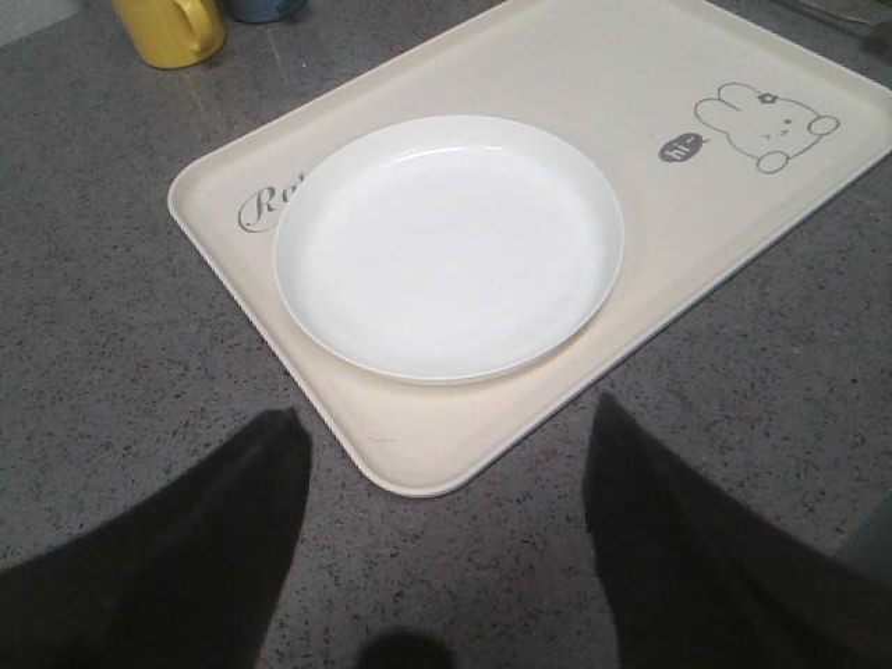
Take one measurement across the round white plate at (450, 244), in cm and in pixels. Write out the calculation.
Physical span ≈ 18.2 cm
Edge pixels: (275, 249), (622, 249)
Span in the image = 622 − 275 = 347 px
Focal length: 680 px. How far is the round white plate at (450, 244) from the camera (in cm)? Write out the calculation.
Distance from the camera = focal length × physical span / span in the image = 680 × 18.2 / 347 = 35.7 cm
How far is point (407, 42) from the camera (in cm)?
50.9
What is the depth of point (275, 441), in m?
0.105
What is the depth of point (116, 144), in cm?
46.5
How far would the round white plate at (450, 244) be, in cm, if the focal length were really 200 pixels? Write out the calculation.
Distance from the camera = focal length × physical span / span in the image = 200 × 18.2 / 347 = 10.5 cm
